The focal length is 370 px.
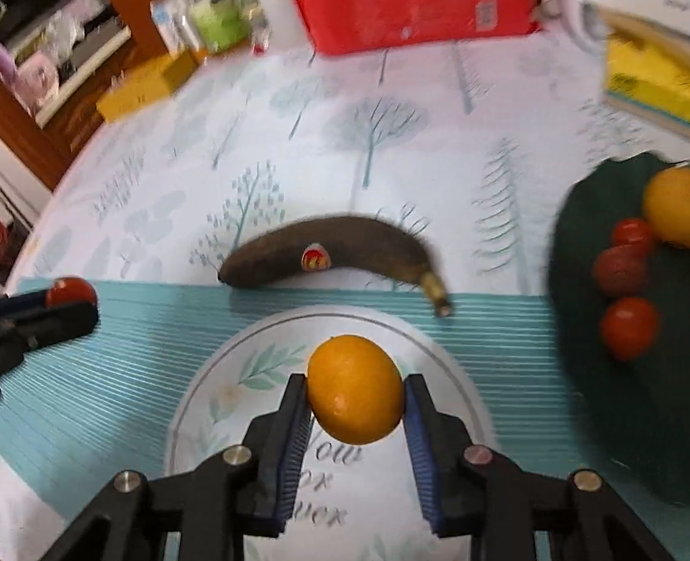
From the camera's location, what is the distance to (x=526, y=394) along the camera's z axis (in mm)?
173

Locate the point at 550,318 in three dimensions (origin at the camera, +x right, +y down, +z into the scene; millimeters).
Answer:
(118, 21, 190)

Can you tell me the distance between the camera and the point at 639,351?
142 millimetres

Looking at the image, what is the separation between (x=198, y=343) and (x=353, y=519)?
155 mm

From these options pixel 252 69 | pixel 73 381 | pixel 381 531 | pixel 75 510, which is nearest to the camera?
pixel 381 531

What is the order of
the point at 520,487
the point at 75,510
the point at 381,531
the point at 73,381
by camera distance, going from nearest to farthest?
the point at 520,487 < the point at 381,531 < the point at 75,510 < the point at 73,381

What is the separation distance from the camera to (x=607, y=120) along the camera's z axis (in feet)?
0.82

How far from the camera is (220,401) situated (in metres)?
0.22

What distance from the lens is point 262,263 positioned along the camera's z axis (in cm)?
23.3

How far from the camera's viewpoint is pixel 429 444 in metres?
0.08

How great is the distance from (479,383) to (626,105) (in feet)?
0.97

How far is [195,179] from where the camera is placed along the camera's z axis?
34.4cm

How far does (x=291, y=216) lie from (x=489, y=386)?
185 millimetres

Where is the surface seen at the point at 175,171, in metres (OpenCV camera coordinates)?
(-0.185, -0.120, 0.364)

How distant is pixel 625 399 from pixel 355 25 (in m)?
0.43

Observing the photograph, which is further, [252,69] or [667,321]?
[252,69]

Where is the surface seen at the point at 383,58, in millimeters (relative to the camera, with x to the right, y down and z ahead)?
(43, -258, 375)

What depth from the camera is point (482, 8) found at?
0.32 m

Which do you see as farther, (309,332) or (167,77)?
(167,77)

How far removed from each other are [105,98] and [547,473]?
769 mm

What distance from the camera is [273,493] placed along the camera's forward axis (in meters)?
0.07

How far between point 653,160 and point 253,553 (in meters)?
0.37

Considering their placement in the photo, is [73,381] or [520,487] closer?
[520,487]
